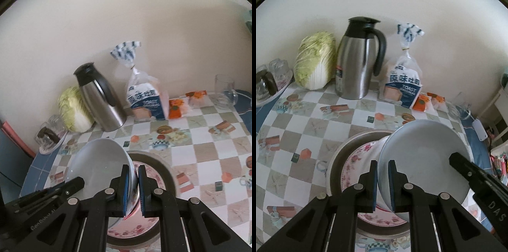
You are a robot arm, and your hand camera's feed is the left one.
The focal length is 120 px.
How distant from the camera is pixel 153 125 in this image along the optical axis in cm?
41.2

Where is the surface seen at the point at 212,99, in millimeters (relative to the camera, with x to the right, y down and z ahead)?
(330, -113, 368)

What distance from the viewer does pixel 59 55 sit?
43.9cm

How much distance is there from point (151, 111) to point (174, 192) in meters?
0.274

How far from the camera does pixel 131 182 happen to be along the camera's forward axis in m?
0.099

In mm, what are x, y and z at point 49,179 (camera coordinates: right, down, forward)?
(-346, 224, 409)

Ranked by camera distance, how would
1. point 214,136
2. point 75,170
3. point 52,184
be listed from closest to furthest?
point 75,170
point 214,136
point 52,184

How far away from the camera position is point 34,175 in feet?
1.544

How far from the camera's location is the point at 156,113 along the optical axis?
39.5 cm

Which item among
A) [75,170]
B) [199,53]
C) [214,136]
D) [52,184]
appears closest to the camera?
[75,170]

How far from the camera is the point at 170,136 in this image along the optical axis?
13.79 inches

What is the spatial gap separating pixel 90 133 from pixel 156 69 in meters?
0.393

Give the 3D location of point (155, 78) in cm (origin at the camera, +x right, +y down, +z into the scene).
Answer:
(9.4, -15.5, 35.8)

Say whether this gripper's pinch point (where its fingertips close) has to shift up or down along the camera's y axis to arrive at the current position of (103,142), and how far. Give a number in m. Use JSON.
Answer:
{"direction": "up", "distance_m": 0.027}

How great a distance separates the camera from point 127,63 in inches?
14.64

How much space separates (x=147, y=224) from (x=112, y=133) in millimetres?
349

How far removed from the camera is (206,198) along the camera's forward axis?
0.183 meters

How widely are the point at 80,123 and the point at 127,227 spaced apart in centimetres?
42.4

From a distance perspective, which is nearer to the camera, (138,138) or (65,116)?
(138,138)

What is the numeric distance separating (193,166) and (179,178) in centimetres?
5.1

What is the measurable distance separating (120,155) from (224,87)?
16.54 inches

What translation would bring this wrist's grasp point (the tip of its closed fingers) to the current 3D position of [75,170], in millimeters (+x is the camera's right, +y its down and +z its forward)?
(-82, 14, 27)

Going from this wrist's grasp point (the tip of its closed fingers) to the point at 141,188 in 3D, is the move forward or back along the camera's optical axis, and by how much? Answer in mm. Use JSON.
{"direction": "back", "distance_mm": 44}

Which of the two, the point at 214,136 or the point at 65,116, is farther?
the point at 65,116

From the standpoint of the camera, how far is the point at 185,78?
1.392ft

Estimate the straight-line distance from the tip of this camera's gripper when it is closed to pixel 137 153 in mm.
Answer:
161

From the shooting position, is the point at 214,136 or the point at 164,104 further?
the point at 164,104
